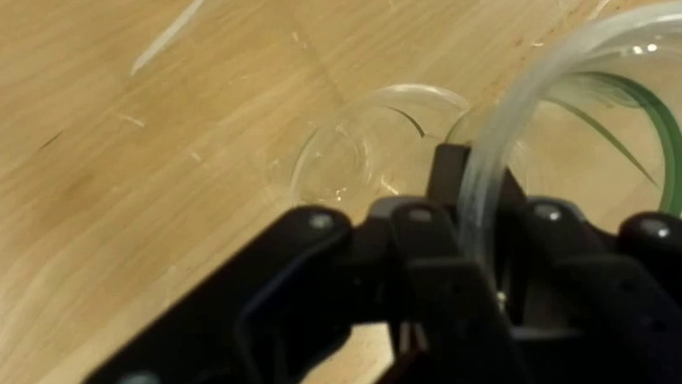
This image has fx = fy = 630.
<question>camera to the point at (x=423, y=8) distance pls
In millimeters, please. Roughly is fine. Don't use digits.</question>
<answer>Three hundred forty-one millimetres.</answer>
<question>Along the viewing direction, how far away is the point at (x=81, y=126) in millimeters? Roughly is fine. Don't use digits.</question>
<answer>Two hundred ninety-nine millimetres.</answer>
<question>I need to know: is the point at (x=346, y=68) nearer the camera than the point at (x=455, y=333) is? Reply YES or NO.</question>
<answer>NO.</answer>
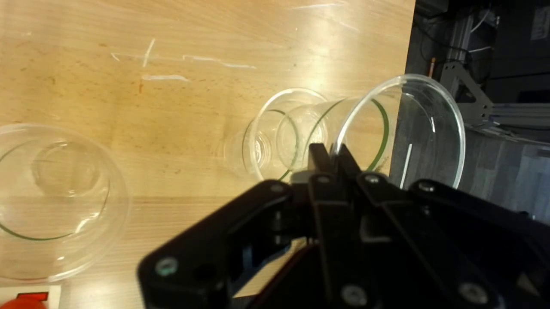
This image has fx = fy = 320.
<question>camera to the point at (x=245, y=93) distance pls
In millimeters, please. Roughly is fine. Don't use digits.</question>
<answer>Three hundred forty-one millimetres.</answer>
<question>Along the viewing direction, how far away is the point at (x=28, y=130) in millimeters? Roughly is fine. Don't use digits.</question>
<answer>Two hundred sixty-one millimetres.</answer>
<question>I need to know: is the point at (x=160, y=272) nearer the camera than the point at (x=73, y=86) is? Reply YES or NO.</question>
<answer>YES.</answer>
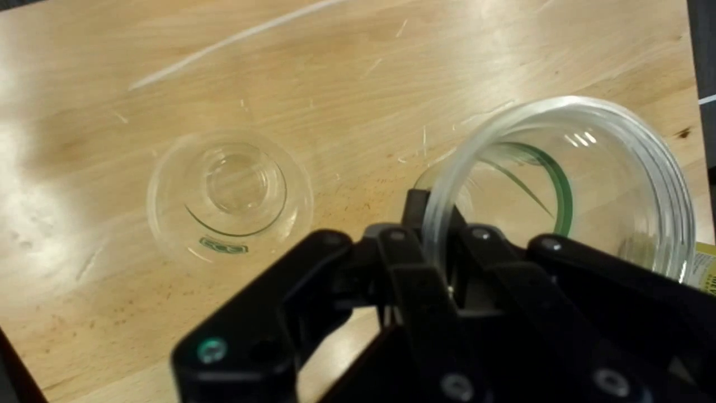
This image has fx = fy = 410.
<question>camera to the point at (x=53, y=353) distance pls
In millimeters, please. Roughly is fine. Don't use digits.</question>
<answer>Three hundred thirty-one millimetres.</answer>
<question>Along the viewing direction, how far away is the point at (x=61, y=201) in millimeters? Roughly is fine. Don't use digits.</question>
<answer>Three hundred fifteen millimetres.</answer>
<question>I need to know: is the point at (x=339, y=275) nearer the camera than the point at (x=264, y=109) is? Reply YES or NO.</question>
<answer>YES.</answer>
